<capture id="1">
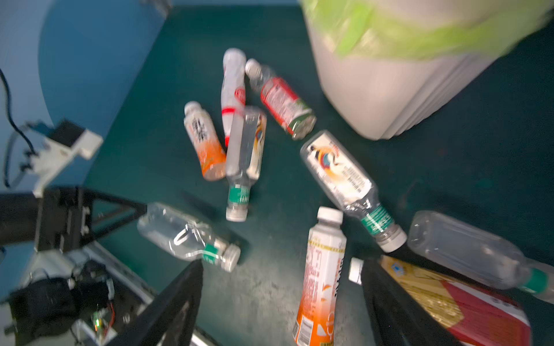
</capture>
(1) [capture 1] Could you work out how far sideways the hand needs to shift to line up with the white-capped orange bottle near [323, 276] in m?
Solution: Right 0.068 meters.
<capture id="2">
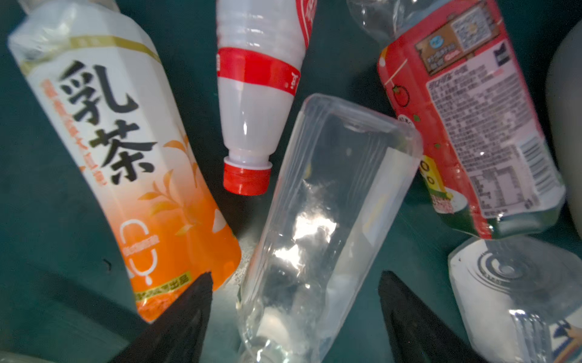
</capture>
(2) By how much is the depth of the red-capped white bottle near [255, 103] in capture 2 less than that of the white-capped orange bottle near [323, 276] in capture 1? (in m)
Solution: 0.172 meters.
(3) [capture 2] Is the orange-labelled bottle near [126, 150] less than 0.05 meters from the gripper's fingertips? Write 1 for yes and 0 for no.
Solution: 0
